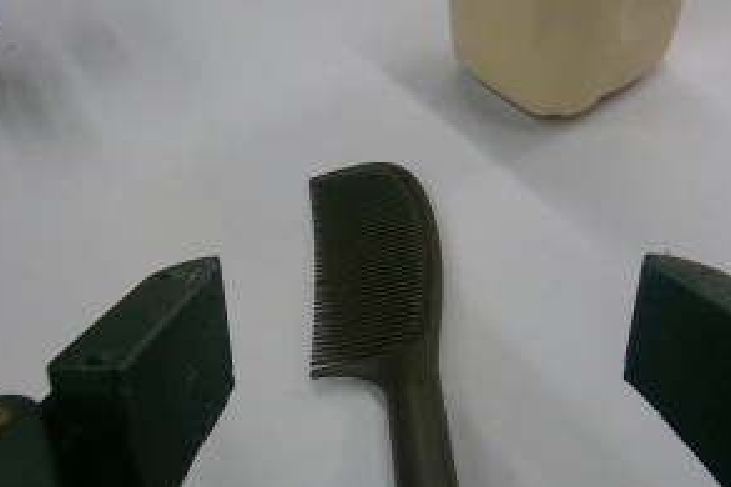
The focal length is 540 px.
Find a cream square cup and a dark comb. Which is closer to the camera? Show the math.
Cream square cup: at (567, 51), depth ≈ 21.5 cm
Dark comb: at (387, 328), depth ≈ 19.1 cm
Depths: 19.1 < 21.5
Closer: dark comb
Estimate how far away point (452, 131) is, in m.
0.256
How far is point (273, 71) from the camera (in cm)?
30.7
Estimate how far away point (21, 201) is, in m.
0.279
